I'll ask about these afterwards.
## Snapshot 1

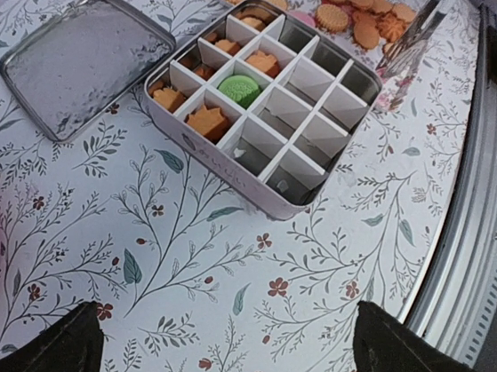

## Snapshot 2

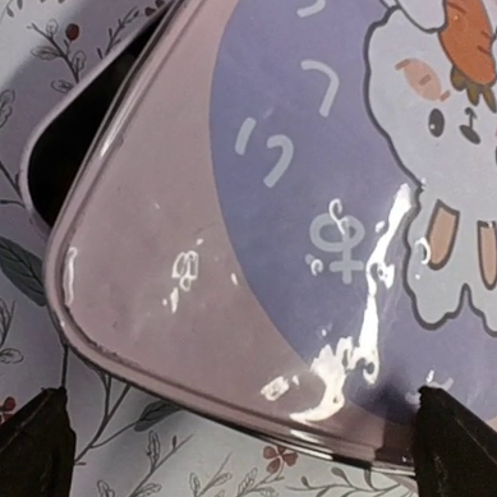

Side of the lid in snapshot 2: right.
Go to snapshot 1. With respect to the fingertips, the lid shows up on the left side of the frame.
